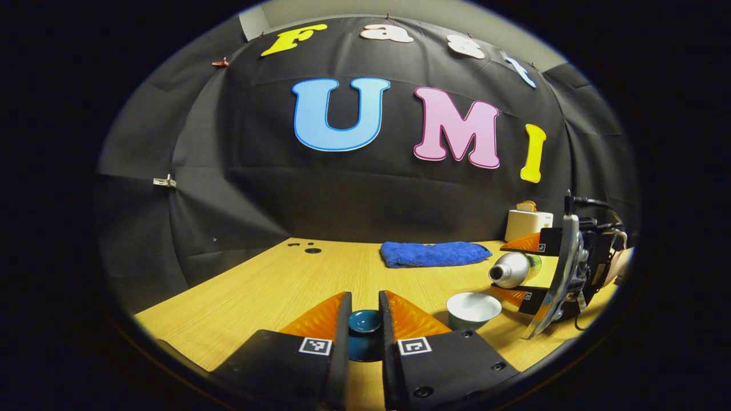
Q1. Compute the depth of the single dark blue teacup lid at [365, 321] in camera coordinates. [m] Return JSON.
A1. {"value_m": 0.097}

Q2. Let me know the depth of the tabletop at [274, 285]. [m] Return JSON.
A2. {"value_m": 0.289}

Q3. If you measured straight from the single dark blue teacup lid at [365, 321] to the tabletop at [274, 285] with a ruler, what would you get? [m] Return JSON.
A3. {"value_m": 0.267}

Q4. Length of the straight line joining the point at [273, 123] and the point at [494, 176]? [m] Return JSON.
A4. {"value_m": 0.839}

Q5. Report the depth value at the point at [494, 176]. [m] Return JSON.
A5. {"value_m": 0.559}

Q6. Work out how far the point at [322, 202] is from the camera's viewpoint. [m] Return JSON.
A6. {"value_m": 0.599}

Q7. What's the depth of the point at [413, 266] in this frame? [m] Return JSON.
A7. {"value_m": 0.447}

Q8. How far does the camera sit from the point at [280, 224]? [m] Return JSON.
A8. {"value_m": 0.621}

